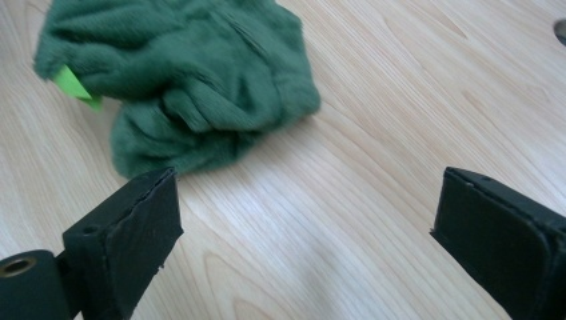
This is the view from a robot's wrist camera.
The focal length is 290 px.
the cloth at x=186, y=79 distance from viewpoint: 130 mm.
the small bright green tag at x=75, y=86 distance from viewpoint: 131 mm.
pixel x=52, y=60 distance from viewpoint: 127 mm.
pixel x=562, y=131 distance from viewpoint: 224 mm.
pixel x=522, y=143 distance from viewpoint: 213 mm.
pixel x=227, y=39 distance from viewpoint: 157 mm.
